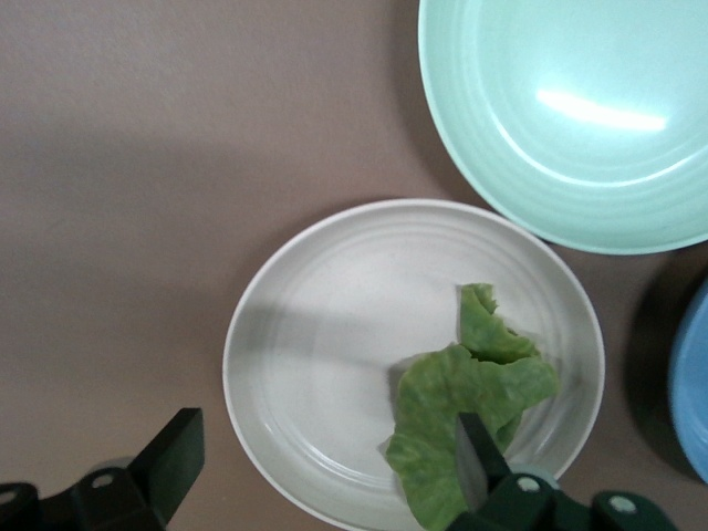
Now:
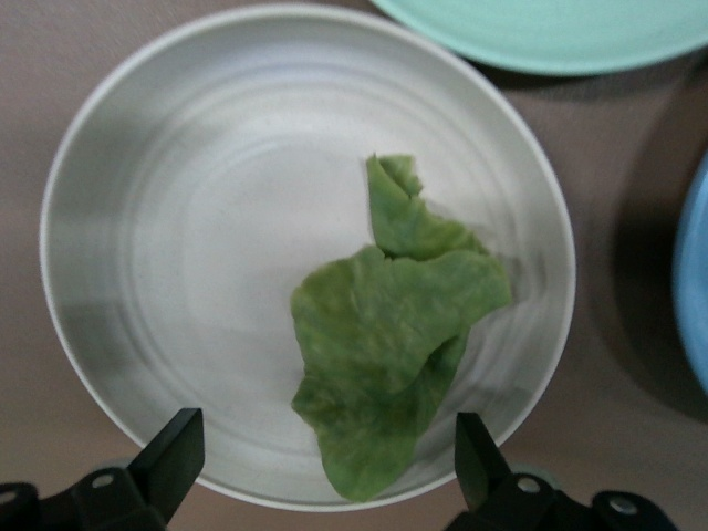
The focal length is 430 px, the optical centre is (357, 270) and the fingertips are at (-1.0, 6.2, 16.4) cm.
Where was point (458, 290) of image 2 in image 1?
[525, 385]
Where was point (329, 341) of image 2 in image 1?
[425, 412]
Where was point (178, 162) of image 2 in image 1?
[323, 277]
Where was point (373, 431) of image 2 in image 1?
[452, 480]
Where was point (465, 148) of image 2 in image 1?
[531, 285]
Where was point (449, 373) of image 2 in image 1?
[509, 438]
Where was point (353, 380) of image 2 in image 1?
[438, 440]
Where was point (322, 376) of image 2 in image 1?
[410, 435]
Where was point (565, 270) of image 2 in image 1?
[597, 370]
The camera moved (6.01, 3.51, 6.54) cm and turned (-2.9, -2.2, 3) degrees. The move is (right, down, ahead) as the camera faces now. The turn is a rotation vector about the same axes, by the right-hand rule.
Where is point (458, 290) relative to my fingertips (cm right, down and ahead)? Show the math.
In image 1: (525, 385)
Lens distortion: small
Without the rotation = (525, 385) rotated by (2.9, 2.2, -3) degrees = (548, 354)
Shift in x = 548 - 458 = 90 px
Pixels from centre = 548 - 357 = 191 px
Depth = (focal length * move right - pixels from centre * move ahead) / shift = (430 * 6.01 - 191 * 6.54) / 90 = (2584.3 - 1249.14) / 90 = 1335.16 / 90 = 14.8 cm
Right of the camera = (x - centre x) * depth / focal length = (458 - 357) * 14.8 / 430 = 3.5 cm
Down from the camera = (y - centre y) * depth / focal length = (290 - 270) * 14.8 / 430 = 0.7 cm
Offset = (right, down, depth) - fingertips = (3.5, 0.7, 14.8) - (-1.0, 6.2, 16.4) = (4.5, -5.5, -1.6) cm
Would closing now pinch that exact spot? no
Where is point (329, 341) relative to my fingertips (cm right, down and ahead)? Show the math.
In image 1: (425, 412)
Lens distortion: small
Without the rotation = (425, 412) rotated by (2.9, 2.2, -3) degrees = (448, 385)
Shift in x = 448 - 329 = 119 px
Pixels from centre = 448 - 357 = 91 px
Depth = (focal length * move right - pixels from centre * move ahead) / shift = (430 * 6.01 - 91 * 6.54) / 119 = (2584.3 - 595.14) / 119 = 1989.16 / 119 = 16.7 cm
Right of the camera = (x - centre x) * depth / focal length = (329 - 357) * 16.7 / 430 = -1.1 cm
Down from the camera = (y - centre y) * depth / focal length = (341 - 270) * 16.7 / 430 = 2.8 cm
Offset = (right, down, depth) - fingertips = (-1.1, 2.8, 16.7) - (-1.0, 6.2, 16.4) = (-0.1, -3.4, 0.3) cm
Would closing now pinch that exact spot? no
